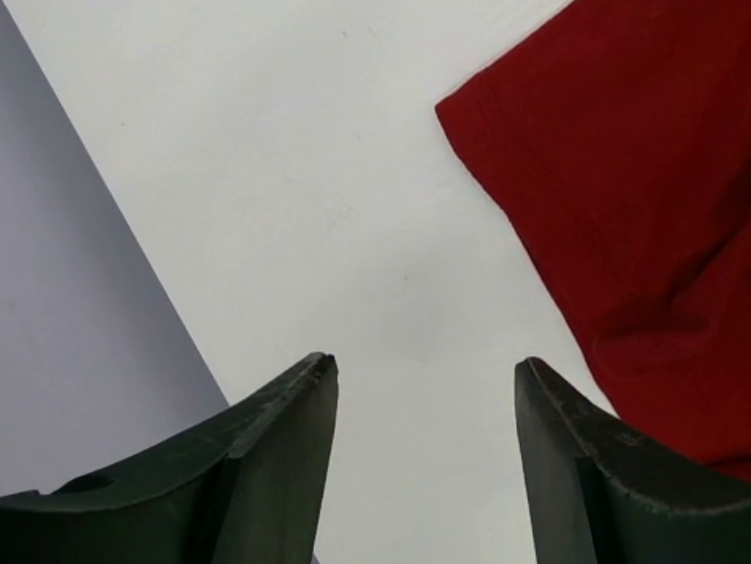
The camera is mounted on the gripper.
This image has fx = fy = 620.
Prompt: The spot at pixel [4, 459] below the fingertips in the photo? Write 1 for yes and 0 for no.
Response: 1

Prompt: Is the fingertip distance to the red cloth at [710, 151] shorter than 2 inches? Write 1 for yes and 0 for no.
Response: 0

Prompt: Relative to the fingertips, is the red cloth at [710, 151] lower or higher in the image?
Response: higher

